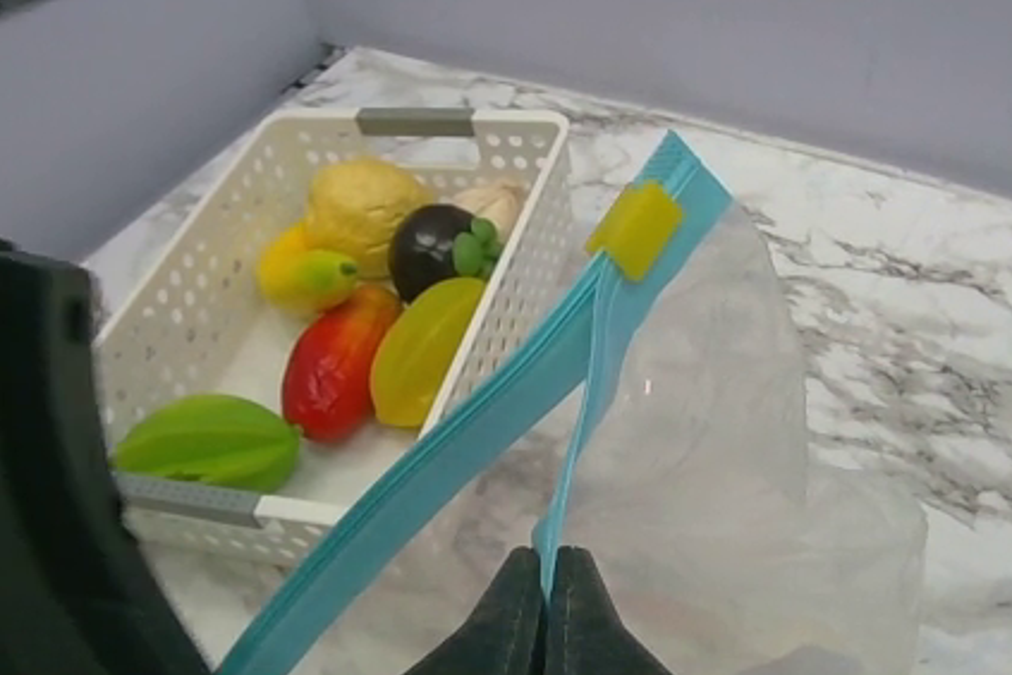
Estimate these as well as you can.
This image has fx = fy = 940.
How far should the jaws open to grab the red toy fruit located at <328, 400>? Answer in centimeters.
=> 4.3 centimeters
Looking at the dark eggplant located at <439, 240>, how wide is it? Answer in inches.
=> About 2.5 inches, judging by the image.
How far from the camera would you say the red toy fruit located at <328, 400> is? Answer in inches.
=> About 19.6 inches from the camera.
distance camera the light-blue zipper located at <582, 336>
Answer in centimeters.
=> The camera is 15.4 centimeters from the light-blue zipper located at <582, 336>.
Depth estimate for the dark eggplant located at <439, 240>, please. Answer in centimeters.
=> The depth is 53.3 centimeters.
